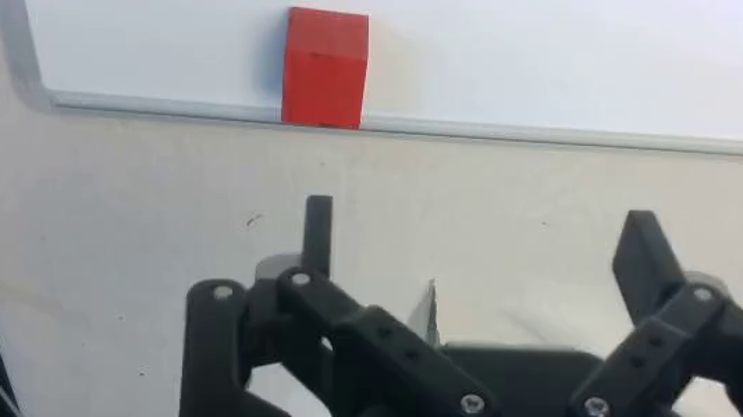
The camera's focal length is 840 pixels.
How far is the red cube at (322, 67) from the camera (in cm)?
48.4
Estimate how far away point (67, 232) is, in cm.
65.4
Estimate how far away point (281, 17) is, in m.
0.527
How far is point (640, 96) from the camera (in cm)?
57.4
